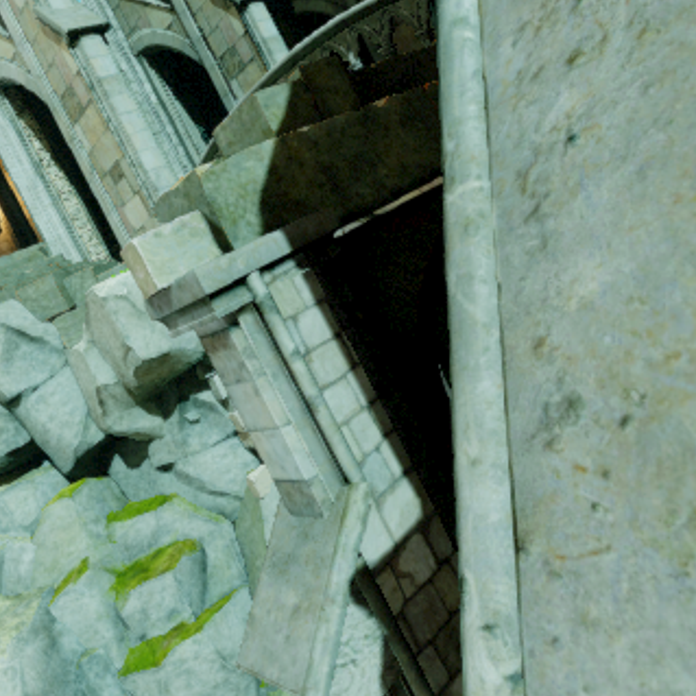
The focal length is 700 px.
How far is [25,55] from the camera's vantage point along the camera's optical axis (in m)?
15.4

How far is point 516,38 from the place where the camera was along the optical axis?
38.7 inches

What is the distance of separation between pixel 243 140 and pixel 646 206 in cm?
468

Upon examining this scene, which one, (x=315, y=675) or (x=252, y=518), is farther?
(x=252, y=518)

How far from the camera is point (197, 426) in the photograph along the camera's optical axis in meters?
15.4

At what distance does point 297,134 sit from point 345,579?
2.90 m

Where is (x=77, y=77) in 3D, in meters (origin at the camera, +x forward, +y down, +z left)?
(14.17, -5.69, 5.60)

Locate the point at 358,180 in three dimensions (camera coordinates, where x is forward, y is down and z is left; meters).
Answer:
(5.09, -1.28, -0.09)

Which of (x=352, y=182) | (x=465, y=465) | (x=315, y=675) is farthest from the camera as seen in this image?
(x=352, y=182)

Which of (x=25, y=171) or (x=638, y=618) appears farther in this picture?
(x=25, y=171)

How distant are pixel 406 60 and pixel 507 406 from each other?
5717mm

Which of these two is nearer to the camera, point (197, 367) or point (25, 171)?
point (197, 367)

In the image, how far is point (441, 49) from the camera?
3.54 feet

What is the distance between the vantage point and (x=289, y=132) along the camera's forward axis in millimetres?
4845

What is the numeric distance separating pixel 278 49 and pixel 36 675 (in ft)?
44.5

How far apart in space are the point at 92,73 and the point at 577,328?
1510cm

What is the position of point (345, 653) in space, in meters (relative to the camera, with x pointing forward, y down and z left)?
(4.43, 1.69, -0.02)

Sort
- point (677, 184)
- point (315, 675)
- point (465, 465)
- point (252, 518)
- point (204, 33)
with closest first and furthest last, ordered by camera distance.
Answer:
point (677, 184), point (465, 465), point (315, 675), point (252, 518), point (204, 33)

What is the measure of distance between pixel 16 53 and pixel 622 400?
18568 mm

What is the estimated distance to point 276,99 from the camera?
4.82m

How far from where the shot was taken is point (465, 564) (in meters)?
0.97

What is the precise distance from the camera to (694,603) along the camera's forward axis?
0.73 m

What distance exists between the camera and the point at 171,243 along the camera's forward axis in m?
4.44
